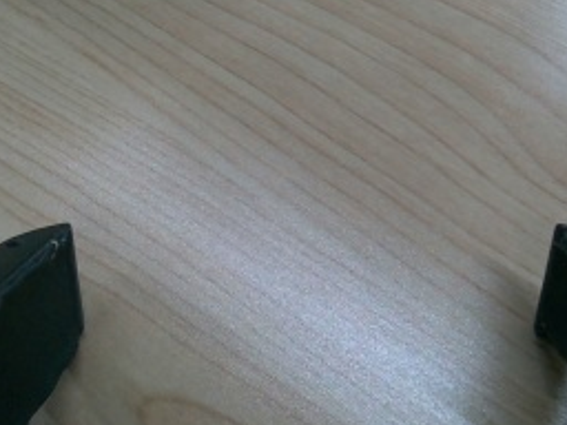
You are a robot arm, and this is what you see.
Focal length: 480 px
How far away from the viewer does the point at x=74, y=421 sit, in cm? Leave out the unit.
8.9
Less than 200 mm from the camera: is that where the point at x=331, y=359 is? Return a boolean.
True
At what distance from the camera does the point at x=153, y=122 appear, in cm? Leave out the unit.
12.1
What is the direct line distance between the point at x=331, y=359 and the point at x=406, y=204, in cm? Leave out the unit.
4.0
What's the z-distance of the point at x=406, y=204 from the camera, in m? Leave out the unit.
0.112
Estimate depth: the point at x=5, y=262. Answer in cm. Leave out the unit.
7.0
